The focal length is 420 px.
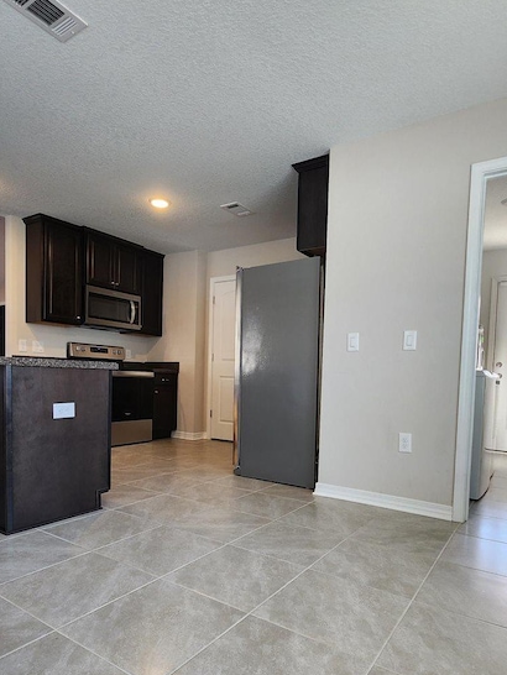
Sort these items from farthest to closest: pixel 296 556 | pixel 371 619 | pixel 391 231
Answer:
pixel 391 231 > pixel 296 556 > pixel 371 619

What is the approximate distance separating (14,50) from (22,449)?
6.32ft

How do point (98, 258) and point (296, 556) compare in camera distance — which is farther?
point (98, 258)

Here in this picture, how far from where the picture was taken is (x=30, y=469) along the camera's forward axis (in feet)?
6.81

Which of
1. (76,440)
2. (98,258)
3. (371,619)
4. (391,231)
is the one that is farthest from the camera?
(98,258)

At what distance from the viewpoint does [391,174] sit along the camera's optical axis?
281cm

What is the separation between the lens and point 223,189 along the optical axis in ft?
12.6

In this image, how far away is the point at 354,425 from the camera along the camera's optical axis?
2721 mm

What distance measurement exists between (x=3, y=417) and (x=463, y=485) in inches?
96.7

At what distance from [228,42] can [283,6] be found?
1.05 feet

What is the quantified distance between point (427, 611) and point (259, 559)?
2.30 ft

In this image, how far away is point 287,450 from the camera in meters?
3.10

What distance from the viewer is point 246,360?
3.34m

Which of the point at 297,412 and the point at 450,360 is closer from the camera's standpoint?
the point at 450,360

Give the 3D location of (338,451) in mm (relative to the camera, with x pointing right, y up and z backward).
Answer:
(573, -790, -2765)

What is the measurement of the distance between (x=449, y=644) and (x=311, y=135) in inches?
112

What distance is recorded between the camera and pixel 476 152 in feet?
8.33

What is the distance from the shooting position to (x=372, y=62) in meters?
2.30

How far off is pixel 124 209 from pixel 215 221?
0.90 m

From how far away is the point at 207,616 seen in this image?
1.27 m

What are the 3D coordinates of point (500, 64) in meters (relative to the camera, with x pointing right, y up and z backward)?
(1.19, 1.27, -2.26)

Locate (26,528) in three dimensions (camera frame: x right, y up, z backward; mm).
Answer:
(-1151, -981, -2041)

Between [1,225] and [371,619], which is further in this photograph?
[1,225]
